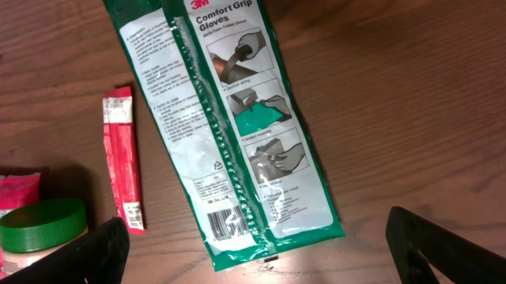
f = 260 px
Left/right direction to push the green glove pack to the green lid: left.
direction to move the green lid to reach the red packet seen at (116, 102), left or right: right
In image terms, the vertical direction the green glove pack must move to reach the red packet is down.
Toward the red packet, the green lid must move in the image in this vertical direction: up.
